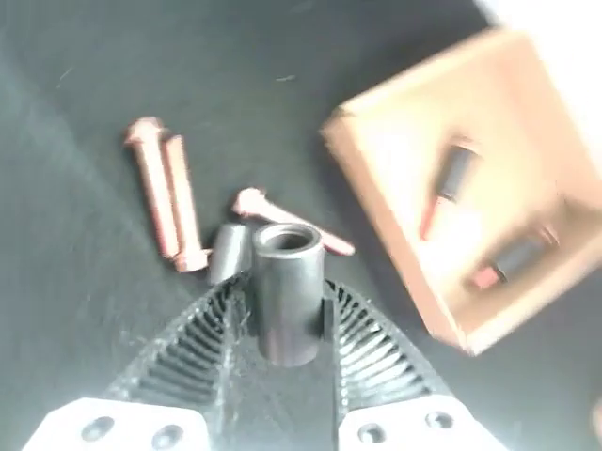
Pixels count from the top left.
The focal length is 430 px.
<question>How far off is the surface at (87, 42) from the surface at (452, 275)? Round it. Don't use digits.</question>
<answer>twelve inches</answer>
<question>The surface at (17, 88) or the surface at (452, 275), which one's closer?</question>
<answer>the surface at (17, 88)</answer>
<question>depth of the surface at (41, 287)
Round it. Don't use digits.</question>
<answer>ten inches</answer>
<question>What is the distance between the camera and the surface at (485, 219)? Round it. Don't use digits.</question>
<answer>fourteen inches</answer>
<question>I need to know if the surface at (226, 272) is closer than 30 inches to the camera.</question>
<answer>yes</answer>
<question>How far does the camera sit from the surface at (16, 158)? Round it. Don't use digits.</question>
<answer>ten inches</answer>
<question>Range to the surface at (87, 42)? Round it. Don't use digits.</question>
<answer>eleven inches</answer>
